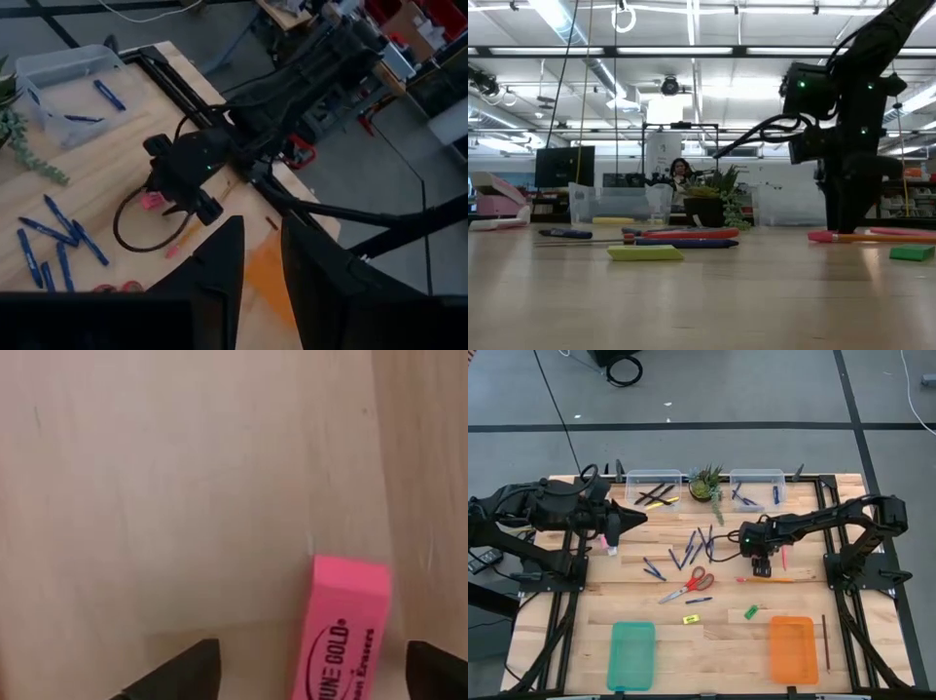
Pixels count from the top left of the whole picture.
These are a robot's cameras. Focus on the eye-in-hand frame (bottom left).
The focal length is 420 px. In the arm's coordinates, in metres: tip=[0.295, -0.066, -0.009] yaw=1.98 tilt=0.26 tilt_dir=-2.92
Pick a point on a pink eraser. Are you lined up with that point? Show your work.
Pink eraser: pixel (339, 656)
Spot straight below the gripper: (317, 656)
Error right in the picture ~ 0.003 m
Error up in the picture ~ 0.003 m
Picture right, in the arm's axes = (cos(yaw), sin(yaw)) = (cos(1.98), sin(1.98)) = (-0.398, 0.917)
Picture up, in the arm's axes = (-sin(yaw), cos(yaw)) = (-0.917, -0.398)
Move = error right * picture right + error up * picture up = 0.003 * (-0.398, 0.917) + 0.003 * (-0.917, -0.398) = (-0.004, 0.002) m
New position = tip + move = (0.295, -0.066) + (-0.004, 0.002) = (0.291, -0.064) m
Distance to move = sqrt((-0.004)**2 + 0.002**2) = 0.004 m
Lined up (within 0.02 m)? 0.004 < 0.02, so yes
